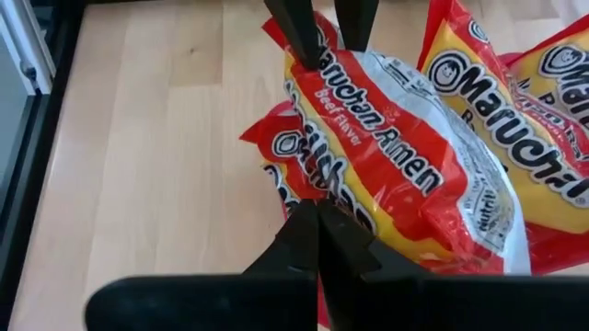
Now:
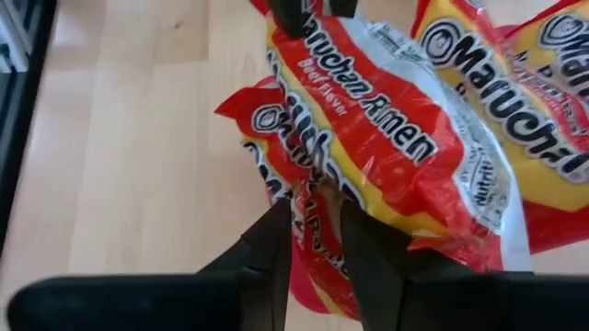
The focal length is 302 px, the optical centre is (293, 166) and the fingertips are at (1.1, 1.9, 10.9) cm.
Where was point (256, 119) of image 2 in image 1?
[276, 144]
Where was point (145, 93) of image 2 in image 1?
[162, 114]
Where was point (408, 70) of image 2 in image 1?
[417, 104]
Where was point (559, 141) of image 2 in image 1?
[563, 167]
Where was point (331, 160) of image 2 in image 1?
[345, 186]
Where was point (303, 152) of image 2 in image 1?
[319, 176]
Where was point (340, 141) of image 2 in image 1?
[354, 169]
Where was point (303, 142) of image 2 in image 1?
[319, 168]
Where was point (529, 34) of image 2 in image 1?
[531, 63]
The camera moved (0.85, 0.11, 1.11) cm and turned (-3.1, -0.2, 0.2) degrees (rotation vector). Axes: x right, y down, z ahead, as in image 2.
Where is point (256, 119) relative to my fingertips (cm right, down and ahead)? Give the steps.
Match in image 1: (276, 144)
Lens distortion: small
Without the rotation = (276, 144) rotated by (3.1, 0.2, -0.2) degrees = (277, 128)
Shift in x = 277 - 256 = 21 px
Pixels from centre = 277 - 293 = -16 px
Depth = (focal length × move right - pixels from centre × move ahead) / shift = (302 × 0.85 - (-16) × 1.11) / 21 = (256.7 - (-17.76)) / 21 = 274.46 / 21 = 13.1 cm
Right of the camera = (x - centre x) × depth / focal length = (256 - 293) × 13.1 / 302 = -1.6 cm
Down from the camera = (y - centre y) × depth / focal length = (119 - 166) × 13.1 / 302 = -2.0 cm
From the fingertips = (right, down, depth) - fingertips = (-1.6, -2.0, 13.1) - (1.1, 1.9, 10.9) = (-2.7, -3.9, 2.2) cm
If I closed now, would that point be between the fingertips? no
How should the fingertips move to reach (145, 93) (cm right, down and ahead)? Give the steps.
Match in image 1: (162, 114)
Lens distortion: small
Without the rotation = (162, 114) rotated by (3.1, 0.2, -0.2) degrees = (162, 98)
Shift in x = 162 - 145 = 17 px
Pixels from centre = 162 - 293 = -131 px
Depth = (focal length × move right - pixels from centre × move ahead) / shift = (302 × 0.85 - (-131) × 1.11) / 17 = (256.7 - (-145.41)) / 17 = 402.11 / 17 = 23.7 cm
Right of the camera ≈ -11.7 cm
Down from the camera ≈ -5.8 cm
From the fingertips = (right, down, depth) - fingertips = (-11.7, -5.8, 23.7) - (1.1, 1.9, 10.9) = (-12.8, -7.7, 12.8) cm
If I closed now, would that point be between the fingertips? no
